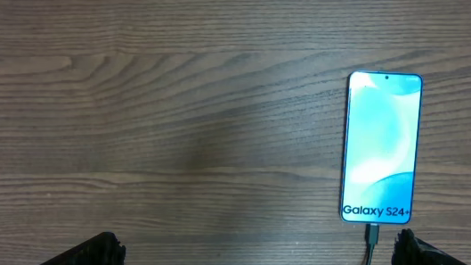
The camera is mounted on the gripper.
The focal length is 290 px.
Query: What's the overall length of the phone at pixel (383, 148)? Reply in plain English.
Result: It comes to about 0.157 m.
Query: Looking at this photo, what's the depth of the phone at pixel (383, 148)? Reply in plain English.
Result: It's roughly 0.300 m from the lens.
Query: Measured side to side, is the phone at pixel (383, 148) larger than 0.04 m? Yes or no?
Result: Yes.
